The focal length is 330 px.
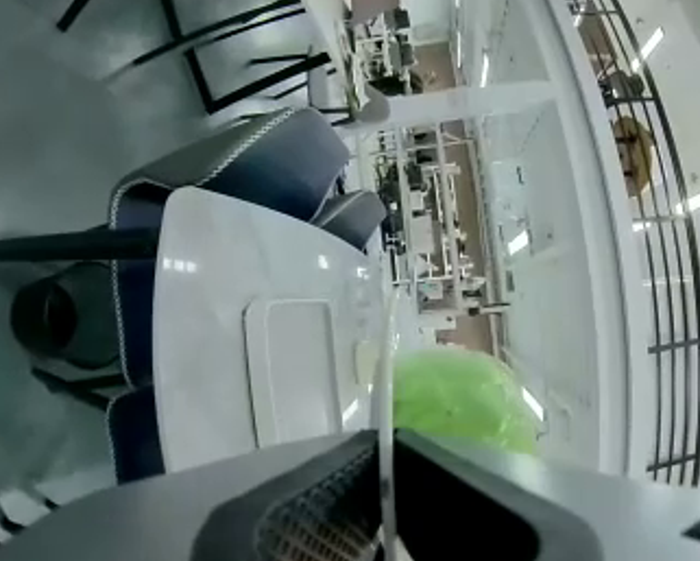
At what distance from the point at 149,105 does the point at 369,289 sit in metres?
1.123

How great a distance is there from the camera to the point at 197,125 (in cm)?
139.0

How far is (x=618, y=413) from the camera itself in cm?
233.9

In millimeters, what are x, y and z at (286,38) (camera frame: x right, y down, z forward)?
(-551, -1945, 2297)

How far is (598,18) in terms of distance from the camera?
2.609m

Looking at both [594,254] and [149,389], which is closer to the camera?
[149,389]

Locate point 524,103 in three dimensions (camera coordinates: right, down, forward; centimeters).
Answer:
(166.3, -172.6, 268.4)

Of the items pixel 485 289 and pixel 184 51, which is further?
pixel 485 289

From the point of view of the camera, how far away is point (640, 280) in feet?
7.464

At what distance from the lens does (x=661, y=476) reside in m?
2.253

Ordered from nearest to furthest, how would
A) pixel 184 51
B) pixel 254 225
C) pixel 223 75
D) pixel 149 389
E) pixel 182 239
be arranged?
pixel 182 239 < pixel 254 225 < pixel 149 389 < pixel 184 51 < pixel 223 75

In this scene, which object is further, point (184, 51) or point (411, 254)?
point (411, 254)

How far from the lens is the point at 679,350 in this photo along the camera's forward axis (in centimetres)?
232.0

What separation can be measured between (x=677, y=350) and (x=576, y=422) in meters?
1.335

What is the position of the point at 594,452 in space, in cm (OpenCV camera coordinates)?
(231.8, 171.1, 248.9)

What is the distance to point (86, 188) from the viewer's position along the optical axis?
34.40 inches

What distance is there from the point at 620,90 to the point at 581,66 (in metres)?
0.742

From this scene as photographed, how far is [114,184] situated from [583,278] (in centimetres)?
342.1

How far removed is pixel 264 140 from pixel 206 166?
0.339 feet

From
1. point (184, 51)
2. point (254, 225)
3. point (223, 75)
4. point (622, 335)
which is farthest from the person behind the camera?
point (622, 335)

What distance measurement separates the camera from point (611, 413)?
2359 millimetres

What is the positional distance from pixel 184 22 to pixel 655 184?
4210 mm

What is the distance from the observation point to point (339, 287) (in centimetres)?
84.5
